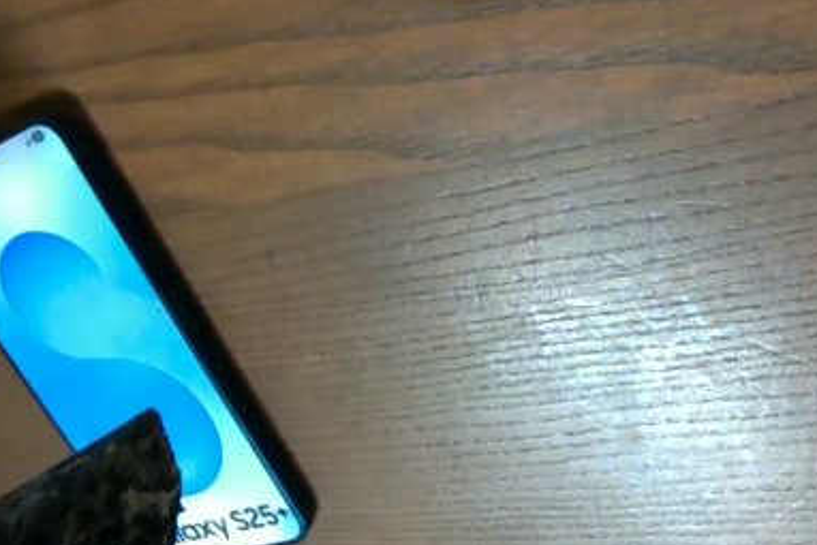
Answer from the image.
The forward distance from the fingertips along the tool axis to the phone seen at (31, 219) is eleven centimetres.
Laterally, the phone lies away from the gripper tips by fourteen centimetres left.
